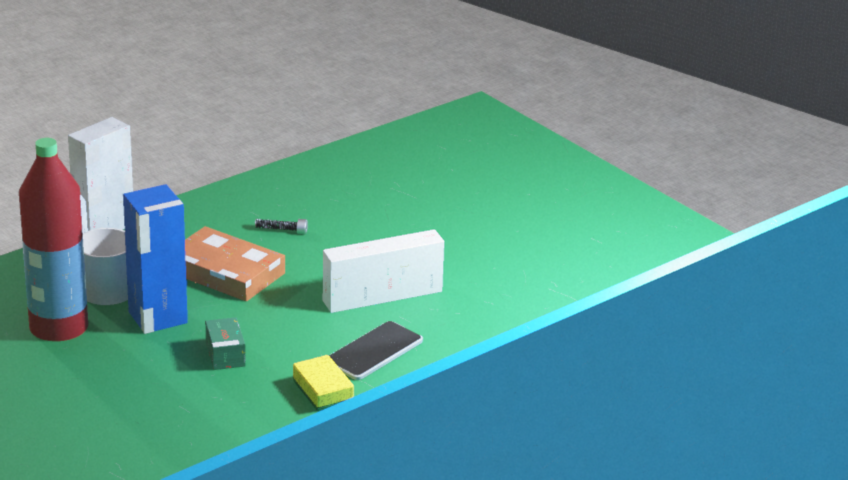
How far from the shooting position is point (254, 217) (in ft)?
11.399

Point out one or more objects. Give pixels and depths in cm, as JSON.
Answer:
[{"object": "mug", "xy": [105, 266], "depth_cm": 319.7}]

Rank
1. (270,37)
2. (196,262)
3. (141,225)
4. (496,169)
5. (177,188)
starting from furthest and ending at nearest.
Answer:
(270,37) > (177,188) > (496,169) > (196,262) > (141,225)

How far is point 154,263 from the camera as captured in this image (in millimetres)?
3113

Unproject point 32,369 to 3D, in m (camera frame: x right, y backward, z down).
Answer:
(-0.570, -3.075, 0.189)

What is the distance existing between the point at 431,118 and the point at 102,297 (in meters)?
0.823

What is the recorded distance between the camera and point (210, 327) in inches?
122.48

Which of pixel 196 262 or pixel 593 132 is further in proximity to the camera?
pixel 593 132

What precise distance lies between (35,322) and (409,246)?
0.573 metres

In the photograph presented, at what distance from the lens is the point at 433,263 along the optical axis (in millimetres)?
3258

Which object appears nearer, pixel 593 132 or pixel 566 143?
pixel 566 143

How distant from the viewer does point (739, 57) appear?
5.378 meters

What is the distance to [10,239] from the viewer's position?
15.354ft

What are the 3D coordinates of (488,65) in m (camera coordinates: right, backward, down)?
(0.168, -5.510, -0.455)

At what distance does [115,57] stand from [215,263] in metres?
2.317

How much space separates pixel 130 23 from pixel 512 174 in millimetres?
2299

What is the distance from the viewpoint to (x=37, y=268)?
308.1 centimetres

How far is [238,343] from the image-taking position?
10.093 feet
